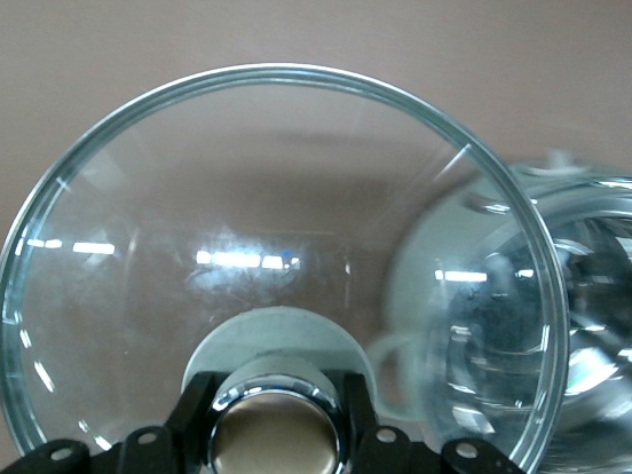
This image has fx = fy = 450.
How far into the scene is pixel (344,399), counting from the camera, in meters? roughly 0.154 m
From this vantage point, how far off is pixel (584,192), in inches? roughly 11.5 in
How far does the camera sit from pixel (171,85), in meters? roughly 0.175 m
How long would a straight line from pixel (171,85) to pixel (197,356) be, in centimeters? roughly 10.6 cm
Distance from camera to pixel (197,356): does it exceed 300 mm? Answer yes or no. no
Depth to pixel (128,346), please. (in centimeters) roughly 23.1 cm
